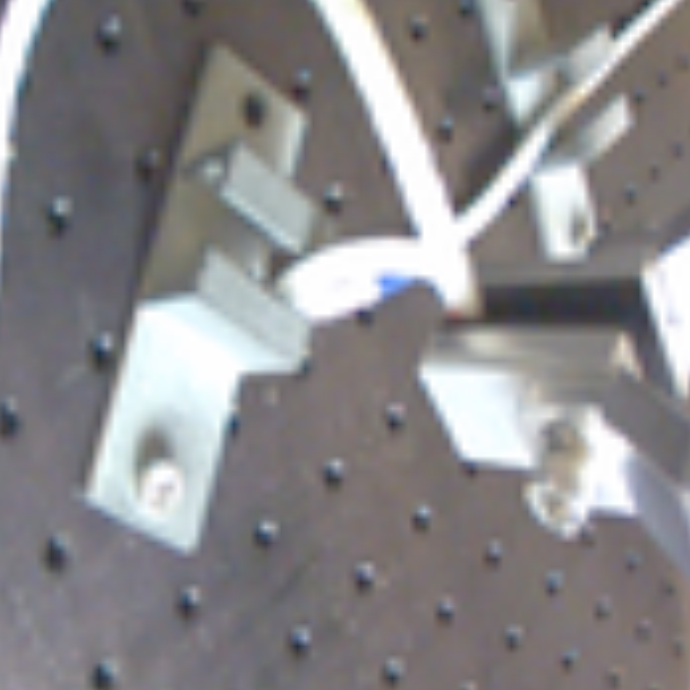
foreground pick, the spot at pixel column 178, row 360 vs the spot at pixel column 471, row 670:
The spot at pixel column 178, row 360.
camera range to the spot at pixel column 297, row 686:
21.0 centimetres.
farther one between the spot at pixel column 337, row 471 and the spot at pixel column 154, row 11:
The spot at pixel column 337, row 471.
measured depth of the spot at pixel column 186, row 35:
19.5 centimetres.
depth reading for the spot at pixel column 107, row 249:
18.0 centimetres.
